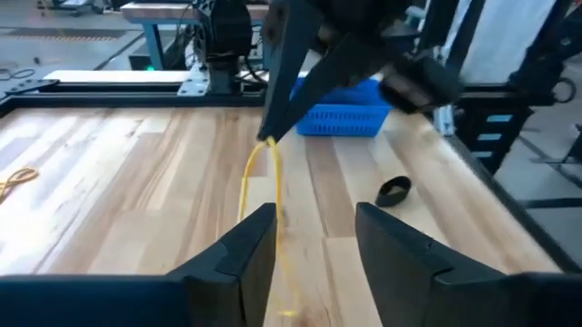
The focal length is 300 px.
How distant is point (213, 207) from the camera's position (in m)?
0.335

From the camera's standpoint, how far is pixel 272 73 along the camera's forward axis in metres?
0.176

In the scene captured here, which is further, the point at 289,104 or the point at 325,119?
the point at 325,119

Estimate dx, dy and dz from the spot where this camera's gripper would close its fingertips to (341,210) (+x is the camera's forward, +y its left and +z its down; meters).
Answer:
(0.227, -0.045, 0.031)

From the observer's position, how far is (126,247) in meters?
0.289

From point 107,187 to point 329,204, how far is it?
0.270m

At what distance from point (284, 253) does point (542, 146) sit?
2.356 m

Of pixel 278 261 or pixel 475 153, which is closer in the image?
pixel 278 261

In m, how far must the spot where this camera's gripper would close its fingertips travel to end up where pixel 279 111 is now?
0.079

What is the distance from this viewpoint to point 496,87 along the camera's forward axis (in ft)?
1.912

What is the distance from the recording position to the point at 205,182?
371 millimetres

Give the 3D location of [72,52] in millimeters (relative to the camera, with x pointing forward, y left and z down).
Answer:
(3328, 2519, -1304)

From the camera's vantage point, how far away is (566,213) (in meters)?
1.455

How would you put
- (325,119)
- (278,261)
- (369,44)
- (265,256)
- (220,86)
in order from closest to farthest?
(265,256), (369,44), (278,261), (325,119), (220,86)

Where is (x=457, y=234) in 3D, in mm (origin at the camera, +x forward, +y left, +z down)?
(311, -175, 73)

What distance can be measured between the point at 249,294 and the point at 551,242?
0.369 meters

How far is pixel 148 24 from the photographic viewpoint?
1.407 m

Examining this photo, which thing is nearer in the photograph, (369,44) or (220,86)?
(369,44)

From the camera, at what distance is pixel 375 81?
0.500 metres

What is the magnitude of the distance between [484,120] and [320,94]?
1.746 ft

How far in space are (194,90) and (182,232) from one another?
31.9cm

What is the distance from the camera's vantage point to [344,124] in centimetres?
44.6

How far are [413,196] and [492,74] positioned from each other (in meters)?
2.463

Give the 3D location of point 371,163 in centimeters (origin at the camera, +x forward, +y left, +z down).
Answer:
(41.1, -11.0, -0.5)

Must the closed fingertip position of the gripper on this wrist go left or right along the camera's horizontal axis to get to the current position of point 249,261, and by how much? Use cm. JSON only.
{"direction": "left", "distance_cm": 2.0}

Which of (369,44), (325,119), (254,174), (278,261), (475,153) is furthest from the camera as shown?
(475,153)

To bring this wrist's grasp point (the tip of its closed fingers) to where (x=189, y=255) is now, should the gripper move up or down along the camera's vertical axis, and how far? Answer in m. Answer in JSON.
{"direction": "down", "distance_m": 0.068}
